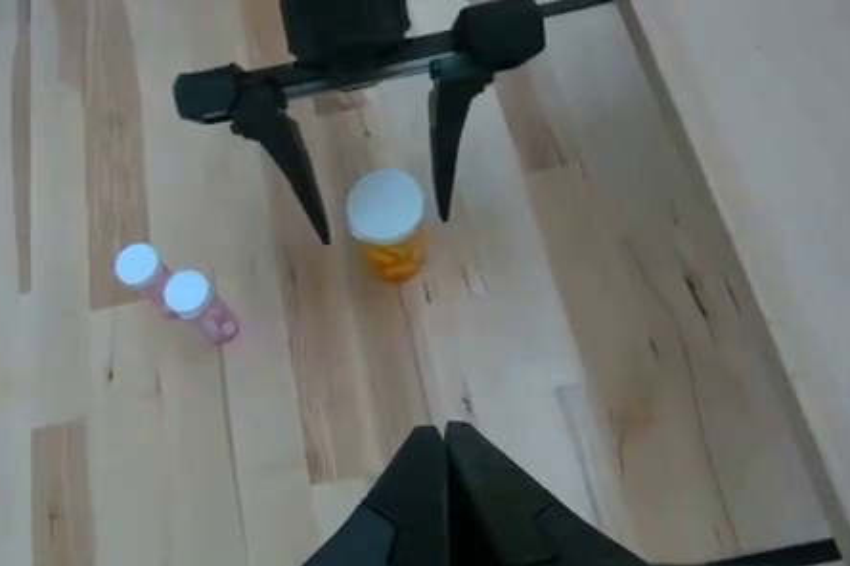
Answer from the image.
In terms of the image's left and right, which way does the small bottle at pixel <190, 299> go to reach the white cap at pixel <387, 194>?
Right.
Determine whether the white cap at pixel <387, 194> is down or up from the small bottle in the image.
Up.
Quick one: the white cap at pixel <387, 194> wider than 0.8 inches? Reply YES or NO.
YES.
